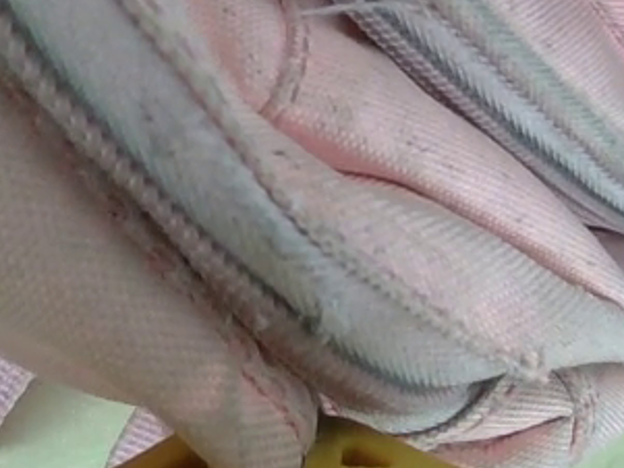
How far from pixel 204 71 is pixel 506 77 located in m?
0.043

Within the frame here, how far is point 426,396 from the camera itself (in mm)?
87

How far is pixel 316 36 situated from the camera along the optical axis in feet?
0.279

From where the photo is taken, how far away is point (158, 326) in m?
0.072

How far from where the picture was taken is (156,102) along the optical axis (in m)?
0.067

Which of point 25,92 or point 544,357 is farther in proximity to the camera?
point 544,357

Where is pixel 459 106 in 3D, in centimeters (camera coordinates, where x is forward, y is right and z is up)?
(9.6, 1.7, 1.5)

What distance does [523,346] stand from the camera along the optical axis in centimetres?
9.1

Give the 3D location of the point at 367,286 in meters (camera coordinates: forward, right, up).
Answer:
(0.077, 0.005, -0.005)

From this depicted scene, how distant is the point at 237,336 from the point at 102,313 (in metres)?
0.013

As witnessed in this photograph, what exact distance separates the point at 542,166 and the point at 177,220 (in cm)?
5.2

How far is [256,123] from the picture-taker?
0.072 metres

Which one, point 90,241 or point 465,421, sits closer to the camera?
point 90,241

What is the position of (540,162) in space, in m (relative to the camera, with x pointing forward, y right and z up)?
(0.102, 0.028, 0.009)

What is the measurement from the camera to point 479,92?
9.5 centimetres

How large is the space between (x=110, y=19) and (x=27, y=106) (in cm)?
1.1

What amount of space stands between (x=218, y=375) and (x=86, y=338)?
0.040 feet

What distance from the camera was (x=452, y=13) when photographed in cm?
9.0

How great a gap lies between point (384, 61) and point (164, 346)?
0.041 meters

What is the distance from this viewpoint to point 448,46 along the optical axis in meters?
0.092
